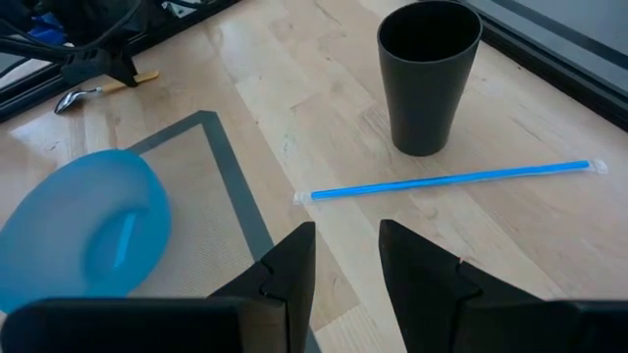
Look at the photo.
fingertips to the black cup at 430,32, forward component along the tool axis only in inches? -> 8.1 in.
How far am I from the blue straw at 579,166, measured at the fingertips in inches? -> 11.5 in.
how far should the hand go to the side and up or down to be in front of the black cup
(in inches) -> 3.5 in to the right; 3.1 in up.
